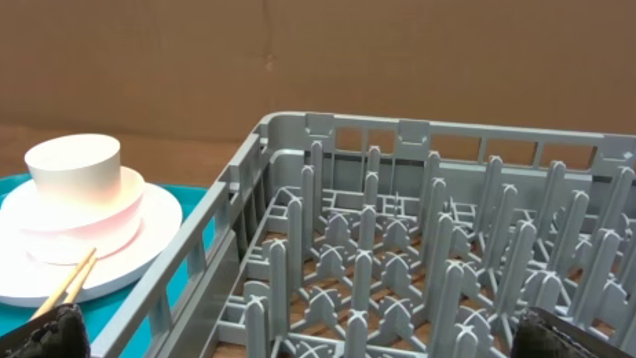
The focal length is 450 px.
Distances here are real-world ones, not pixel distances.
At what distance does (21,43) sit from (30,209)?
391 millimetres

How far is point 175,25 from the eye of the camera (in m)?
0.579

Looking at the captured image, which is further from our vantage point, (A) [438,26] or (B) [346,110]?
(B) [346,110]

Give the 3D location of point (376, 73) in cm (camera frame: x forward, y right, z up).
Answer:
(57.3, 7.4, 13.5)

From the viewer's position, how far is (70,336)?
8.8 cm

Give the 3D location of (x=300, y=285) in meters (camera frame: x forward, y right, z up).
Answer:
(0.357, -0.014, -0.085)

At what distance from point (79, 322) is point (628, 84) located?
628 mm

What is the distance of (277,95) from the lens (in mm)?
604

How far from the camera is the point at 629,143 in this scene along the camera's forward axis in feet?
1.237

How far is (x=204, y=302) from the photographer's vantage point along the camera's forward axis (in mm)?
289

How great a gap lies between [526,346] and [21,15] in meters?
0.742

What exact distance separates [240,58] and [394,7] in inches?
8.16

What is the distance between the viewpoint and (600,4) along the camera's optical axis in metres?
0.506

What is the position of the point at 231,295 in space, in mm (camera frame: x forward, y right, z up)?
(342, -66, -89)

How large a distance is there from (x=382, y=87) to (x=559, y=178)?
26.7 centimetres

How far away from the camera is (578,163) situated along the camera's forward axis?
0.426m

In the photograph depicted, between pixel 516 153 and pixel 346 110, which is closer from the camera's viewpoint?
pixel 516 153

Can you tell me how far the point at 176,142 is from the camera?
25.17 inches

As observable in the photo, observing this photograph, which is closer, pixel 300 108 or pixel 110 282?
pixel 110 282

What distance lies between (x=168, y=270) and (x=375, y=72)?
1.346ft

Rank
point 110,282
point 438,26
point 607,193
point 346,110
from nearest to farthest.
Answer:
point 110,282
point 607,193
point 438,26
point 346,110

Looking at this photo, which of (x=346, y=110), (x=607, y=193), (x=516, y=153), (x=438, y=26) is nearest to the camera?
(x=607, y=193)

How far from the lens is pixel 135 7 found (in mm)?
576
